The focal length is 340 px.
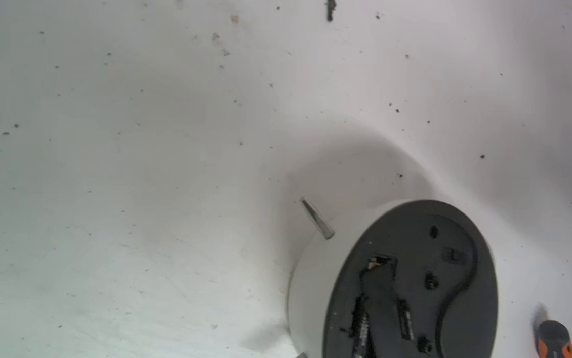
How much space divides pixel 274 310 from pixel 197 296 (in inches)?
1.72

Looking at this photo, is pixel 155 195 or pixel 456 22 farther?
pixel 456 22

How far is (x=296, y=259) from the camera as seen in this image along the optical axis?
19.5cm

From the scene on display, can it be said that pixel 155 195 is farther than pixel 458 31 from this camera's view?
No

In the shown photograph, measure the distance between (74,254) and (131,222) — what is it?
0.025 meters

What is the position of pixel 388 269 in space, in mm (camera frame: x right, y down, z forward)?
(49, 40, 159)

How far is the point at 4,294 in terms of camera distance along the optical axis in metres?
0.138

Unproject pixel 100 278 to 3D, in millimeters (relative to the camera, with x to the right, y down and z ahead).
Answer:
(-82, 41, 152)

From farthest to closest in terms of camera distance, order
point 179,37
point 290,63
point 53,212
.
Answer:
point 290,63 > point 179,37 > point 53,212

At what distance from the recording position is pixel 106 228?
153mm

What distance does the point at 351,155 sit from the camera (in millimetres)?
212

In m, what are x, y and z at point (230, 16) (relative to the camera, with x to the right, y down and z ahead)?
(-0.028, -0.078, 0.178)

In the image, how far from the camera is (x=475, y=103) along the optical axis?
0.871 ft

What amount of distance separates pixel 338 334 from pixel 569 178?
1.061ft

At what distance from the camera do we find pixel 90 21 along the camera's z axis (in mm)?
151

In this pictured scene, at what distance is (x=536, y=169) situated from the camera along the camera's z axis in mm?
305

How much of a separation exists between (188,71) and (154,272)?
0.092m

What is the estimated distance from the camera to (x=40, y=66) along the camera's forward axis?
0.143 metres

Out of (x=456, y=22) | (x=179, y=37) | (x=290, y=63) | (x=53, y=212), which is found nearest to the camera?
(x=53, y=212)

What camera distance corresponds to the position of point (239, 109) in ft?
0.591

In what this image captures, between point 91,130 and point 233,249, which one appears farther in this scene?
point 233,249

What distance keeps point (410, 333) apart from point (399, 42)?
17.1cm

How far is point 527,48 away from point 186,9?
294mm
